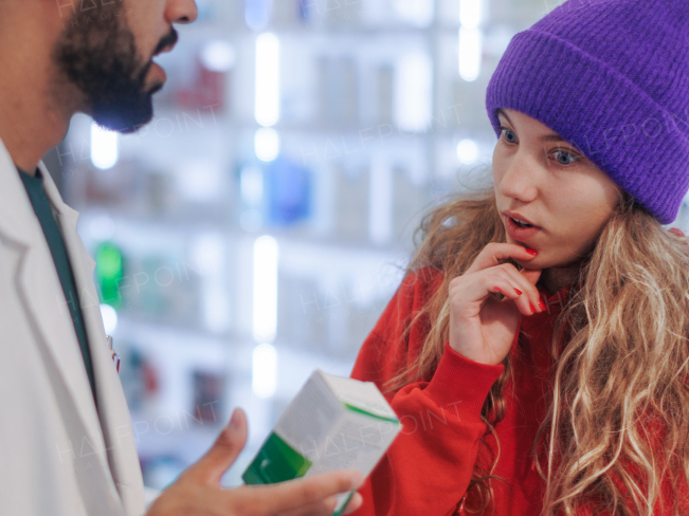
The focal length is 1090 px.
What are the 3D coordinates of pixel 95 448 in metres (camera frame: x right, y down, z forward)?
(-0.28, 0.22, 1.22)

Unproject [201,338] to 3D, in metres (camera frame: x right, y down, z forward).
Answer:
(-0.62, 0.35, 4.70)

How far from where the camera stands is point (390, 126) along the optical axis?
3.95 meters

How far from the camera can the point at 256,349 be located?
4423mm

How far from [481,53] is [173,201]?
1.64 meters

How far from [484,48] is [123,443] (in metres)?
2.78

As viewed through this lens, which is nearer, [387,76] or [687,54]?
[687,54]

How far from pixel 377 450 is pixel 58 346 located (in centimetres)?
38

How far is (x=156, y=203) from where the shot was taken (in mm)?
4836

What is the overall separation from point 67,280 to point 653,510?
0.87m

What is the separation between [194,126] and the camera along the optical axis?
470 centimetres

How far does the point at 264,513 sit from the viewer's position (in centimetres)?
113

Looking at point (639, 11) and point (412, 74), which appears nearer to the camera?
point (639, 11)

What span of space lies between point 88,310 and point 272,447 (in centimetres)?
32

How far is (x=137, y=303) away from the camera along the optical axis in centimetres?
490

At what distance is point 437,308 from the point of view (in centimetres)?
180

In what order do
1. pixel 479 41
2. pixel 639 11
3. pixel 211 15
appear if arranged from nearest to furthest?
1. pixel 639 11
2. pixel 479 41
3. pixel 211 15

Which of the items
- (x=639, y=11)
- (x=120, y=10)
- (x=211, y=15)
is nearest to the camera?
(x=120, y=10)

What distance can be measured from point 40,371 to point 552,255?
2.76 feet

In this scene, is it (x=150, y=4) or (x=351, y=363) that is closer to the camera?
(x=150, y=4)

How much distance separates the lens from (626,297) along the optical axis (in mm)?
1617

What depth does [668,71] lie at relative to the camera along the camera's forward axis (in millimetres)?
1606

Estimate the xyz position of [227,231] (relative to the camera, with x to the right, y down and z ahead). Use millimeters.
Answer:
(-482, -111, 4426)
